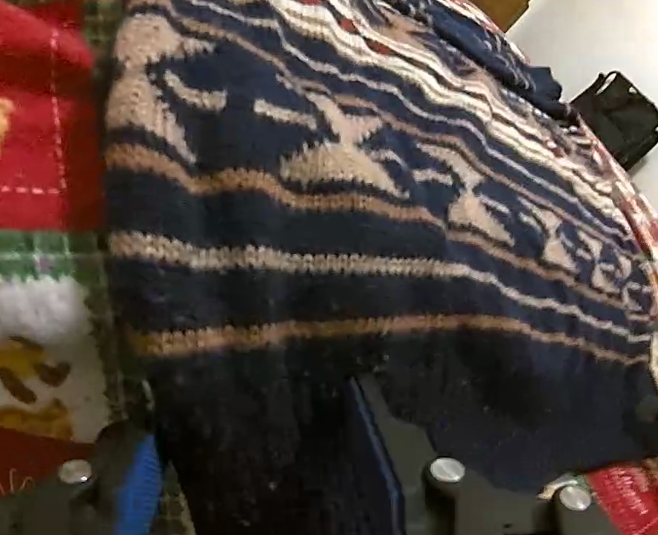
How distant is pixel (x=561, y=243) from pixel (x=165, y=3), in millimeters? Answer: Just about 221 millimeters.
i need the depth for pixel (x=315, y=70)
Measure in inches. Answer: Roughly 5.8 inches from the viewpoint.
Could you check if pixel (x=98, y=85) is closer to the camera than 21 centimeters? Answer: yes
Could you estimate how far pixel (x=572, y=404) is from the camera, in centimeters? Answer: Around 19.3 centimeters.
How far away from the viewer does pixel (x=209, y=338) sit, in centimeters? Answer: Maybe 9.2 centimeters.
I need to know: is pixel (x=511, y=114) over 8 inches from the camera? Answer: yes
